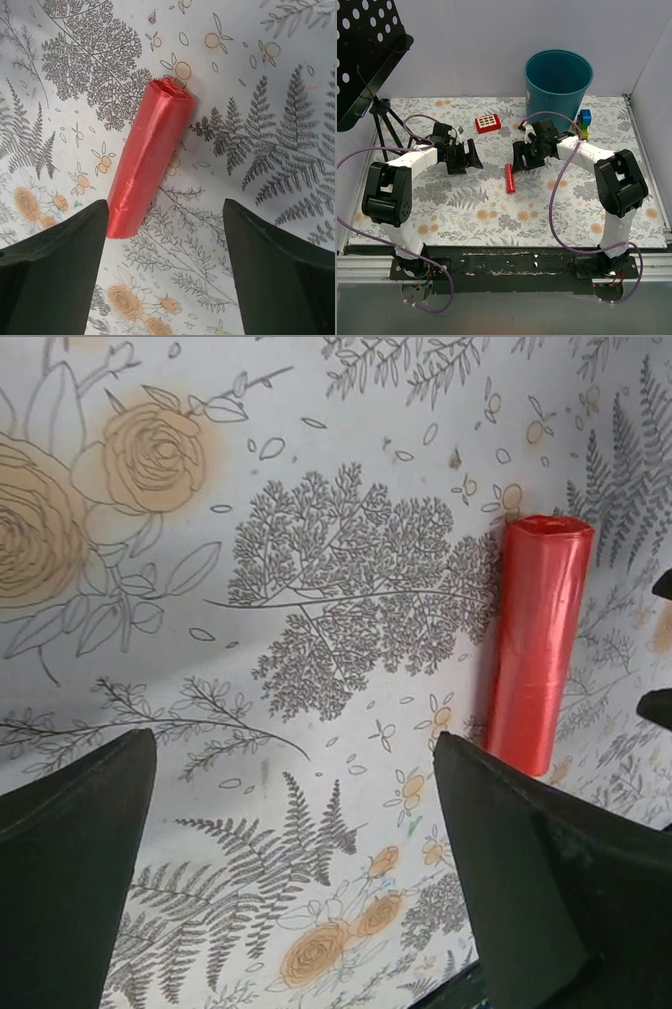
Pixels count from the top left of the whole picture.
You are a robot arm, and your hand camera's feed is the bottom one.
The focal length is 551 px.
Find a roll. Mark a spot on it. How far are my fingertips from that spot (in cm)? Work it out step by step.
Where the fingertips would meet: at (294, 744), depth ≈ 14.9 cm
Roll: at (538, 638), depth ≈ 22.1 cm
Ahead = object depth - fingertip depth = 22.1 - 14.9 = 7.2 cm
Right of the fingertips ≈ 9.8 cm
Down from the fingertips ≈ -3.4 cm
Total distance = √(ahead² + right² + down²) = √(7.2² + 9.8² + (-3.4)²) = 12.6 cm
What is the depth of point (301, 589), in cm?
17.9
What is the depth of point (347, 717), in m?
0.215
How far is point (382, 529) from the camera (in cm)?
18.6
